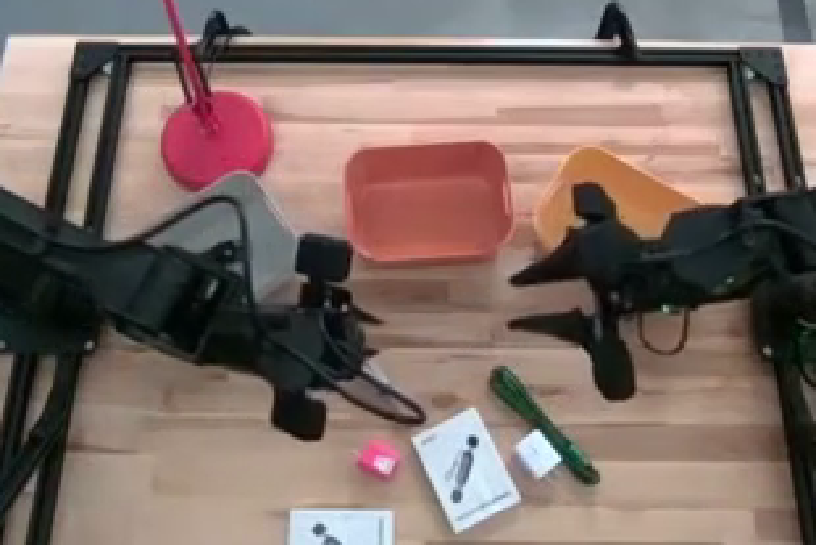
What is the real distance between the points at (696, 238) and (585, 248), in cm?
9.0
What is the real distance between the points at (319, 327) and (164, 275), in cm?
14.2
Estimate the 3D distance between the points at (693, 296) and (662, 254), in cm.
4.2
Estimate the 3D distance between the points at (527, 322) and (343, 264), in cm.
17.5
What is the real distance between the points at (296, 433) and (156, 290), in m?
0.203
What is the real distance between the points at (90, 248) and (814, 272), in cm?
56.6
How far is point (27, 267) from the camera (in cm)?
88.3
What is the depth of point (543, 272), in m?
0.756
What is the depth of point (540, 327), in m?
0.734
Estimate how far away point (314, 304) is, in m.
0.785
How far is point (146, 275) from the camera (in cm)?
66.2
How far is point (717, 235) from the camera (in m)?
0.611
